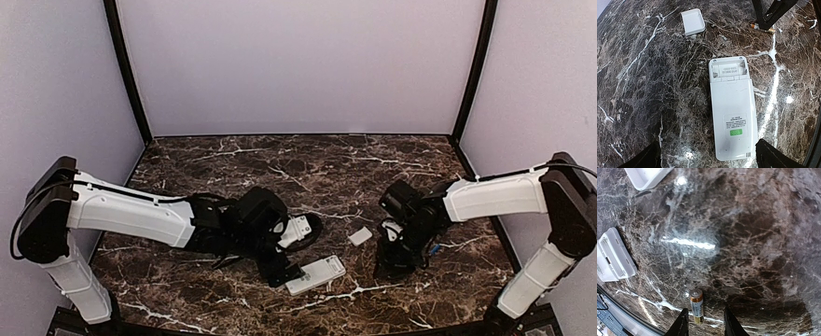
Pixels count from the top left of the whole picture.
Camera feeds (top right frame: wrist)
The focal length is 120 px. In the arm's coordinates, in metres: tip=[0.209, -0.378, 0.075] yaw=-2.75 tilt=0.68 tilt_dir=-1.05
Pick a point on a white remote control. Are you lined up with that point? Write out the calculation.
White remote control: pixel (732, 112)
Spot straight below the gripper: (712, 138)
Gap right in the image ≈ 0.025 m
Gap up in the image ≈ 0.031 m
Image right, in the arm's axes = (cos(yaw), sin(yaw)) = (cos(-2.75), sin(-2.75)) = (-0.924, -0.382)
Image up, in the arm's axes = (-sin(yaw), cos(yaw)) = (0.382, -0.924)
Move = gap right × image right + gap up × image up = 0.025 × (-0.924, -0.382) + 0.031 × (0.382, -0.924) = (-0.011, -0.038) m
Goal = tip + move = (0.209, -0.378) + (-0.011, -0.038) = (0.198, -0.416) m
Length of the move = √((-0.011)² + (-0.038)²) = 0.040 m
Lined up (within 0.02 m)? 0.040 ≥ 0.02, so no
